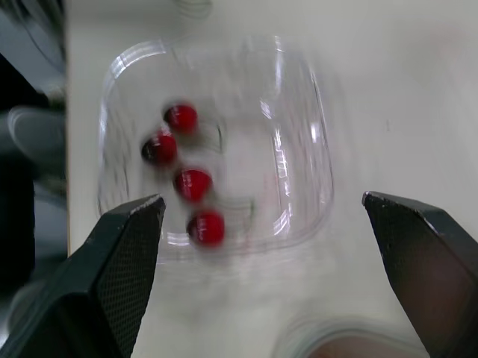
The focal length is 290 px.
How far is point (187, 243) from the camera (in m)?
0.234
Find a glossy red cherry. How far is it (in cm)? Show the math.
Pixel: (206, 229)
Edges: (187, 228), (224, 228)
Apparent size = 224 − 187 = 37 px
Physical size ≈ 2.9 cm
Depth = focal length × physical size / apparent size = 290 × 2.9 / 37 = 22.7 cm
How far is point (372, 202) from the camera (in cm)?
9.6
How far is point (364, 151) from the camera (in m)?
0.271
